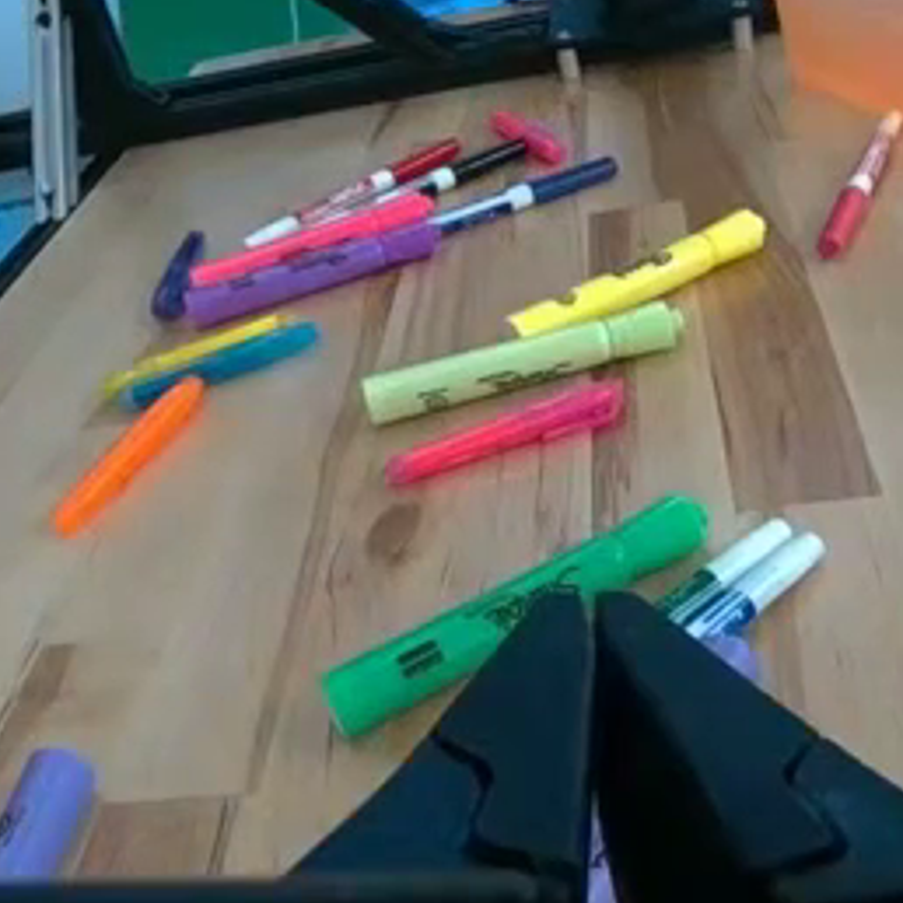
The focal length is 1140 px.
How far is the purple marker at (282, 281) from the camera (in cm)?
52.4
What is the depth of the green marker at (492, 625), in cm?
32.0
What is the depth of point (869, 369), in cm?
39.0
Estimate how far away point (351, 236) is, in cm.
53.8
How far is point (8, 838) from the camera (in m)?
0.277
